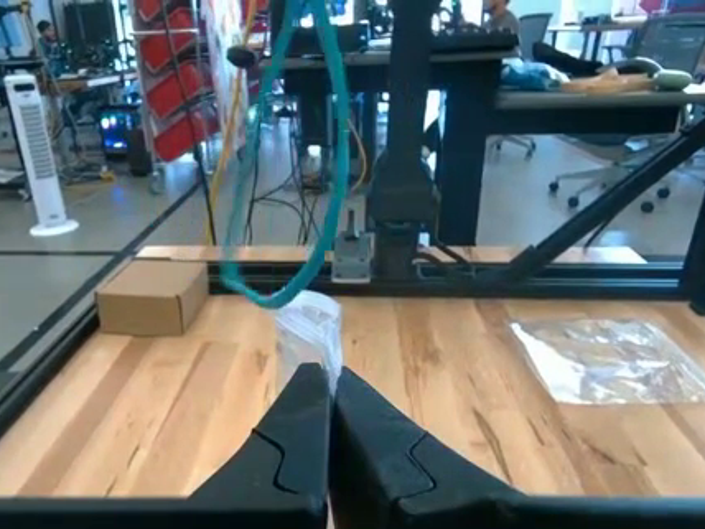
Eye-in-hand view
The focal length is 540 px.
Q1. the cardboard box how wide
A1. Roughly 127 mm.

Q2. The cardboard box is how far from the camera?
A2. Roughly 608 mm.

